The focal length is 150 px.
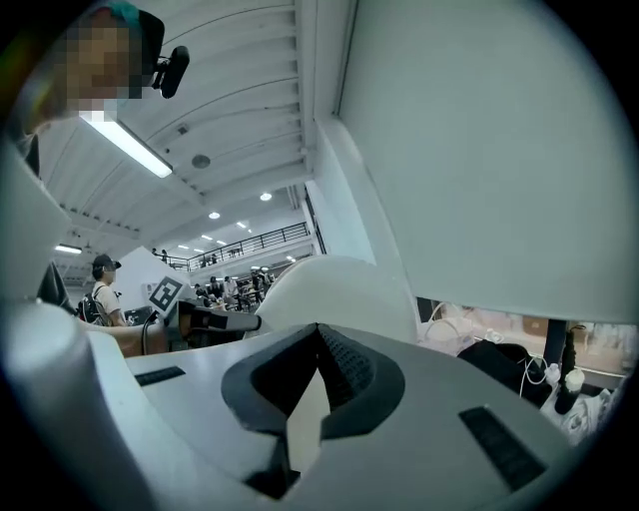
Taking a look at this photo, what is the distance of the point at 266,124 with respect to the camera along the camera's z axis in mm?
1345

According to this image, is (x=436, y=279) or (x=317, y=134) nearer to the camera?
(x=436, y=279)

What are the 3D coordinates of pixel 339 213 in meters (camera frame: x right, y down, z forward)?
(0.205, -0.421, 1.537)

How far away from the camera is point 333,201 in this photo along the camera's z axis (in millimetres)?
1609

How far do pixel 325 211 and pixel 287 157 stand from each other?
3.285 feet

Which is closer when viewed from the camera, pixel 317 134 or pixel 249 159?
pixel 317 134

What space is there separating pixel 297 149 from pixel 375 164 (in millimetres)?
1459

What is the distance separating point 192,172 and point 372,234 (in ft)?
7.685

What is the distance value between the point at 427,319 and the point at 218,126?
2.634 metres

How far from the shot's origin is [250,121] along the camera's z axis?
123.5 centimetres

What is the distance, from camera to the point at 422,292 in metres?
0.865

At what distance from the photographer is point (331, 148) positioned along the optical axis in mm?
1147

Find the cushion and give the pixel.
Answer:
[330,290]

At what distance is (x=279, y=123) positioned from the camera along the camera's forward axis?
1.390 m

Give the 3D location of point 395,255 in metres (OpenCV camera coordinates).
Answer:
(0.543, 0.010, 1.025)

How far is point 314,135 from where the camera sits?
151.9cm

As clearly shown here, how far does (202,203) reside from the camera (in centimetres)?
204.6

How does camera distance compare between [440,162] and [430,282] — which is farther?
[430,282]
